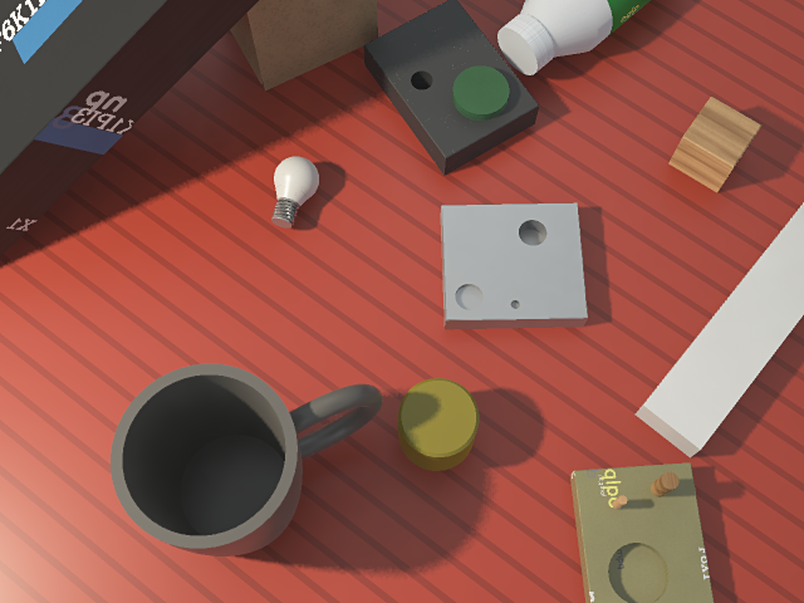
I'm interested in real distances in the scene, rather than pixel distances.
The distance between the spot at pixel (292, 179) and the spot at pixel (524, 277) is 5.1 inches.
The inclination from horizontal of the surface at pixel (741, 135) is 0 deg.
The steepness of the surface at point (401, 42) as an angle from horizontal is 0 deg.
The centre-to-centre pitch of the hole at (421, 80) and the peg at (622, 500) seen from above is 9.5 inches.
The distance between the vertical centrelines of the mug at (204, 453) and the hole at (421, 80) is 9.2 inches.
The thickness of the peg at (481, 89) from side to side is 1.2 inches.
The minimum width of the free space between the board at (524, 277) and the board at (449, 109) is 0.9 inches.
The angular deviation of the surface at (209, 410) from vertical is 5 deg.
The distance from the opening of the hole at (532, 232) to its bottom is 0.5 inches.
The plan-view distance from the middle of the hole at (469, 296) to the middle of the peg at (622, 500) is 4.8 inches.
